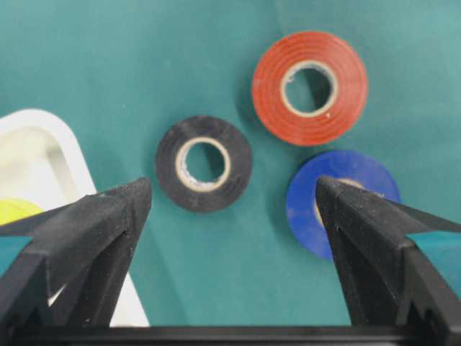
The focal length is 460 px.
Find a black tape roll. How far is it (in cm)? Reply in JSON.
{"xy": [197, 196], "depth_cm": 32.1}
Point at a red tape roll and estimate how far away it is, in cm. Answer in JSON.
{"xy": [322, 52], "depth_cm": 30.2}
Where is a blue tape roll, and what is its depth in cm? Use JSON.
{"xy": [349, 166], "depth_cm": 30.6}
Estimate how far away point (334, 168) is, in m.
0.308
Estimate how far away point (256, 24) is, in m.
0.322
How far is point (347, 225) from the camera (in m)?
0.131
